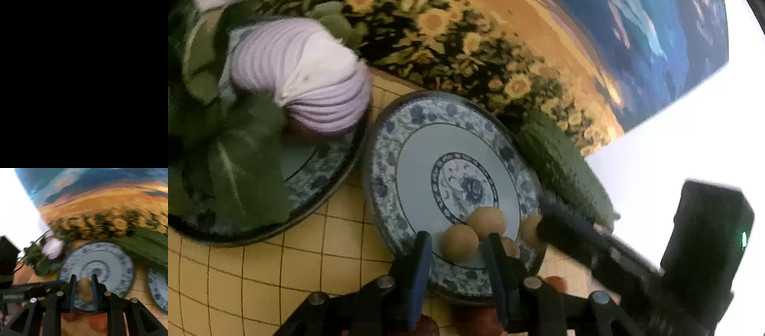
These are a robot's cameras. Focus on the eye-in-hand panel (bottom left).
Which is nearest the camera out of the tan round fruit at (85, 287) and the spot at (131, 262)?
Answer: the tan round fruit at (85, 287)
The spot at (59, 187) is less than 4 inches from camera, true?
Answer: no
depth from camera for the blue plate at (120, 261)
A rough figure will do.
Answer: 7 inches
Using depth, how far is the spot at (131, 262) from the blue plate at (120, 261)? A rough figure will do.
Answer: 1 inch
